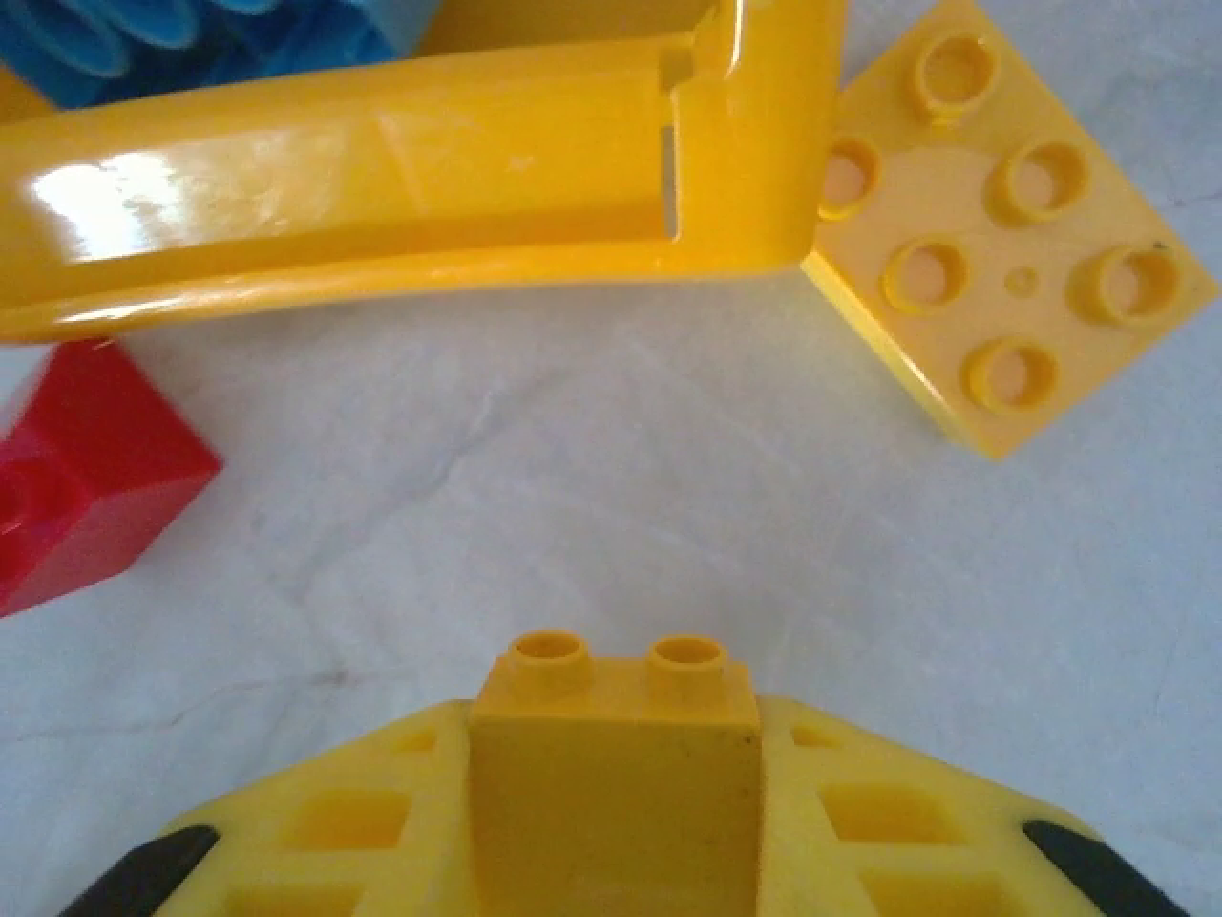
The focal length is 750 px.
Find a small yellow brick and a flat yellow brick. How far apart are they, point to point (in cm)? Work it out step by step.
Small yellow brick: pixel (615, 755), depth ≈ 7.6 cm
Flat yellow brick: pixel (993, 251), depth ≈ 8.9 cm
Difference across the image ≈ 7.1 cm
Depth difference = 8.9 − 7.6 = 1.3 cm
Total distance = √(difference across the image² + depth difference²) = √(7.1² + 1.3²) = 7.2 cm
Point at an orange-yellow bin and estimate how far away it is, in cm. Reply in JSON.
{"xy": [382, 170], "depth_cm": 8.2}
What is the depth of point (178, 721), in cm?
14.3
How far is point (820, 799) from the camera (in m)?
0.068
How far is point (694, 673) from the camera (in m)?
0.080
